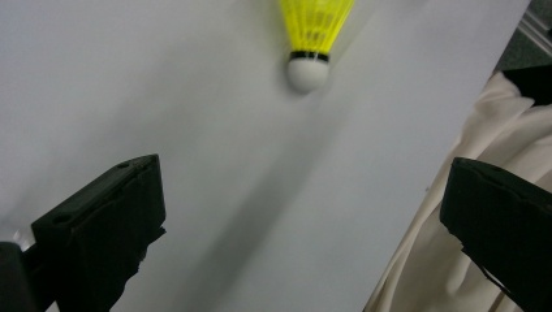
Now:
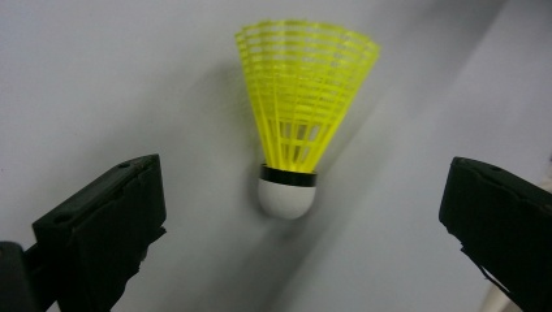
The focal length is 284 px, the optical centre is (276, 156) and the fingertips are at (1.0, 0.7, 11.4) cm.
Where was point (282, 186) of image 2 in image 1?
[306, 62]
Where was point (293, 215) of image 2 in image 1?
[314, 85]
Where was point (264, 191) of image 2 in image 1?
[293, 69]
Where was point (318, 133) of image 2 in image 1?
[330, 23]
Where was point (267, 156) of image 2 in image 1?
[295, 44]
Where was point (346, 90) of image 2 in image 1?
out of view
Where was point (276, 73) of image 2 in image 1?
out of view
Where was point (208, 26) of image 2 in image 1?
out of view
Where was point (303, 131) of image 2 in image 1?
[321, 21]
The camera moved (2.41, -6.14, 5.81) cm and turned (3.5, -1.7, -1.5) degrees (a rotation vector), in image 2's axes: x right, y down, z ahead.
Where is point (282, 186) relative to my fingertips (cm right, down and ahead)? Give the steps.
Match in image 1: (306, 62)
Lens distortion: small
Corrected for the turn = (306, 62) rotated by (-3.5, 1.7, 1.5) degrees = (316, 81)
Parallax in y = 81 − 186 = -105 px
Pixels from centre = 81 − 156 = -75 px
Depth = (focal length × move down − pixels from centre × move ahead) ÷ parallax = (284 × (-6.14) − (-75) × 5.81) ÷ (-105) = (-1743.76 − (-435.75)) ÷ (-105) = -1308.01 ÷ (-105) = 12.5 cm
Right of the camera = (x − centre x) × depth ÷ focal length = (282 − 276) × 12.5 ÷ 284 = 0.3 cm
Down from the camera = (y − centre y) × depth ÷ focal length = (186 − 156) × 12.5 ÷ 284 = 1.3 cm
From the fingertips = (right, down, depth) − fingertips = (0.3, 1.3, 12.5) − (1.0, 0.7, 11.4) = (-0.7, 0.6, 1.1) cm
Between the fingers? maybe
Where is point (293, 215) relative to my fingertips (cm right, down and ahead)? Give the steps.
Match in image 1: (314, 85)
Lens distortion: small
Corrected for the turn = (314, 85) rotated by (-3.5, 1.7, 1.5) degrees = (324, 104)
Parallax in y = 104 − 215 = -111 px
Pixels from centre = 104 − 156 = -52 px
Depth = (focal length × move down − pixels from centre × move ahead) ÷ parallax = (284 × (-6.14) − (-52) × 5.81) ÷ (-111) = (-1743.76 − (-302.12)) ÷ (-111) = -1441.64 ÷ (-111) = 13.0 cm
Right of the camera = (x − centre x) × depth ÷ focal length = (293 − 276) × 13.0 ÷ 284 = 0.8 cm
Down from the camera = (y − centre y) × depth ÷ focal length = (215 − 156) × 13.0 ÷ 284 = 2.7 cm
From the fingertips = (right, down, depth) − fingertips = (0.8, 2.7, 13.0) − (1.0, 0.7, 11.4) = (-0.2, 2.0, 1.6) cm
Between the fingers? no
